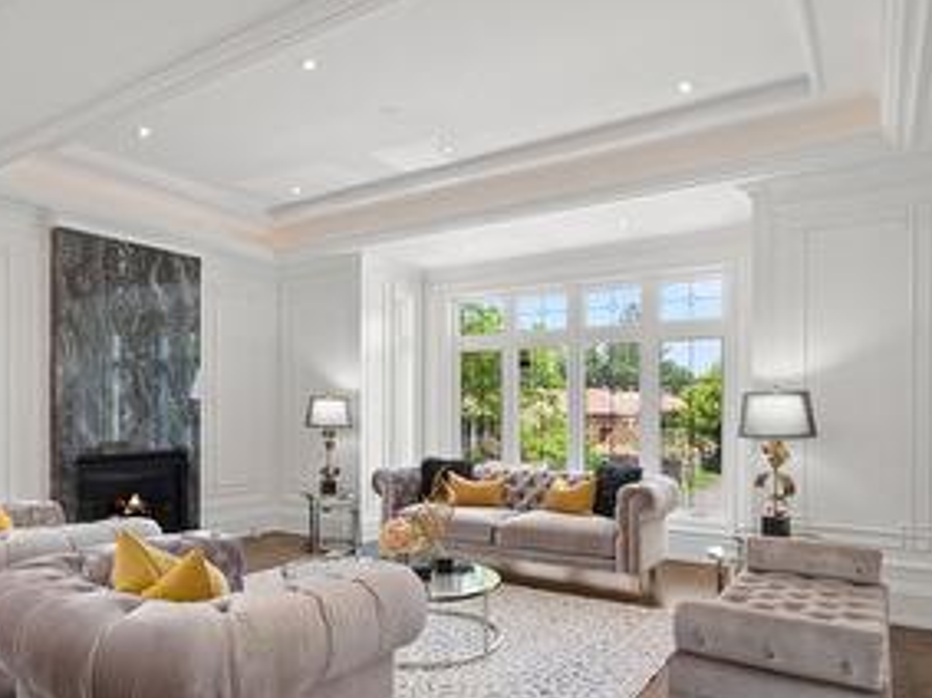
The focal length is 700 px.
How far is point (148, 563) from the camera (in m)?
2.100
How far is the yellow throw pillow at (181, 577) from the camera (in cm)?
195.5
